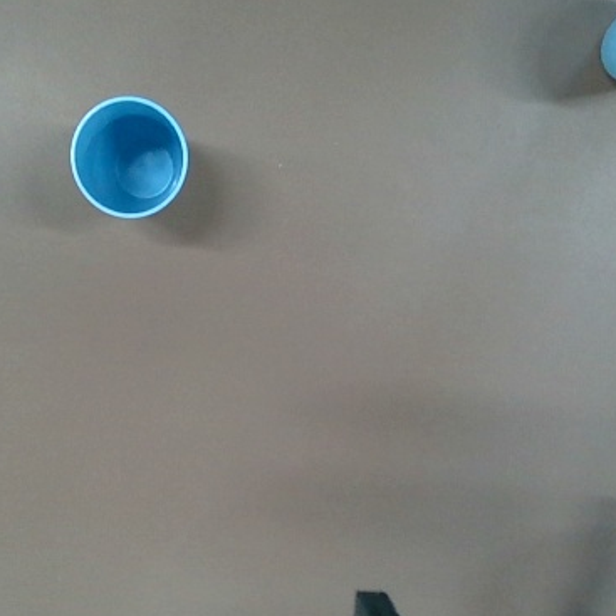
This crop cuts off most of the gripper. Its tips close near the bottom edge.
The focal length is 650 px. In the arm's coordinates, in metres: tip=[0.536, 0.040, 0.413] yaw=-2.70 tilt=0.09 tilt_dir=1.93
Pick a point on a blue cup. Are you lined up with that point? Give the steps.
Blue cup: pixel (128, 148)
Where the gripper would land: (198, 342)
Gap right in the picture ≈ -0.053 m
Gap up in the picture ≈ 0.163 m
Picture right, in the arm's axes = (cos(yaw), sin(yaw)) = (cos(-2.70), sin(-2.70)) = (-0.904, -0.427)
Picture up, in the arm's axes = (-sin(yaw), cos(yaw)) = (0.427, -0.904)
Move = gap right × picture right + gap up × picture up = -0.053 × (-0.904, -0.427) + 0.163 × (0.427, -0.904) = (0.118, -0.125) m
Goal = tip + move = (0.536, 0.040) + (0.118, -0.125) = (0.654, -0.085) m
Distance to move = √(0.118² + (-0.125)²) = 0.172 m
Lined up (within 0.02 m)? 0.172 ≥ 0.02, so no
